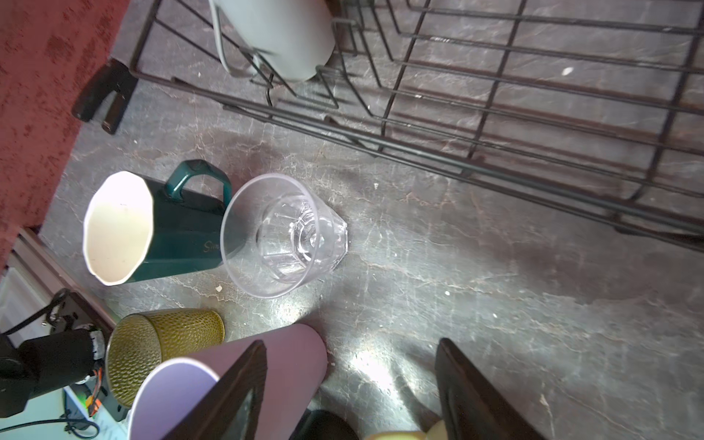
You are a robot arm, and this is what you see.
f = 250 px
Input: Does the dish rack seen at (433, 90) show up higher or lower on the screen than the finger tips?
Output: Higher
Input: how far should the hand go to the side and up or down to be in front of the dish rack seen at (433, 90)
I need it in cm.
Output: Right by 8.2 cm and up by 8.2 cm
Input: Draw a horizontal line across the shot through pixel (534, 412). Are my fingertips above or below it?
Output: Above
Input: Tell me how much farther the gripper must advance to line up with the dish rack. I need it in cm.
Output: About 20.3 cm
